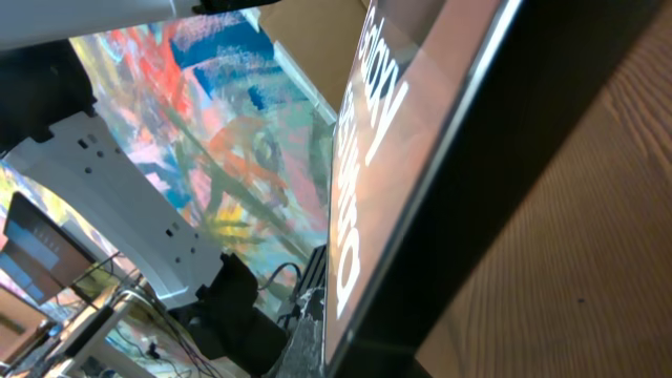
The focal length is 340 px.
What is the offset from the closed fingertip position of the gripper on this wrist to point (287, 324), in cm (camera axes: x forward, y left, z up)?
(34.9, 5.9, -14.5)

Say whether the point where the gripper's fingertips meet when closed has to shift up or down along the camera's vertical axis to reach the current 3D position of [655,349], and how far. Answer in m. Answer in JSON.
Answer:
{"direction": "down", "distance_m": 0.068}

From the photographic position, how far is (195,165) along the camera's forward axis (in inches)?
44.73

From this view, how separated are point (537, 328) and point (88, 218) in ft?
1.25

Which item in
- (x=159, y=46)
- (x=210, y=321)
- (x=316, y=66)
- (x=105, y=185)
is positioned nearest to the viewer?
(x=105, y=185)

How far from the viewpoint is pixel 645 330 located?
224mm

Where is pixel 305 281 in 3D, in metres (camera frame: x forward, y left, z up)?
(0.515, 0.042, -0.143)

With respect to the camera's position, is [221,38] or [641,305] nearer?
[641,305]

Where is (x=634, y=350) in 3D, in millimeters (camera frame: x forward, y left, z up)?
(221, -197, -106)

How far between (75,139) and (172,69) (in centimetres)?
75.0

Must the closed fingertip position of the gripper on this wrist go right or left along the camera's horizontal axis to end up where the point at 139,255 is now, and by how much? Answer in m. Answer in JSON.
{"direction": "left", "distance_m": 0.178}

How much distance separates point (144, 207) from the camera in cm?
31.6

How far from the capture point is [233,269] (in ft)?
1.24

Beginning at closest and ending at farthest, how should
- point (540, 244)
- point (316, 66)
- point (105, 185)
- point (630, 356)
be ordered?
point (630, 356), point (105, 185), point (540, 244), point (316, 66)

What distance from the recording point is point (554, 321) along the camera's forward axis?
0.27 meters

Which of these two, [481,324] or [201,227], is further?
[201,227]

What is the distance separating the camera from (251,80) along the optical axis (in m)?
0.88

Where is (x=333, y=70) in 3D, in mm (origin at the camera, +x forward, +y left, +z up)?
(781, -2, 267)

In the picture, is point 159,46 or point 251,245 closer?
point 159,46

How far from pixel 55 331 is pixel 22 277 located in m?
0.43

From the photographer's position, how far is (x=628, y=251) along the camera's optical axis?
26.8 centimetres

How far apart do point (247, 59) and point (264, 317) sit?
66.5 cm

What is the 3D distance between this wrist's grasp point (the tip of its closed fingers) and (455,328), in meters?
0.27

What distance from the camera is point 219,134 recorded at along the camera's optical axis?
1.02 metres

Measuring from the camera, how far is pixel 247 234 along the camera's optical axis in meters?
1.27

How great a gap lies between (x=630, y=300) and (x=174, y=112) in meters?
1.09

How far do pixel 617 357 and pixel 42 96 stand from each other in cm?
45.7
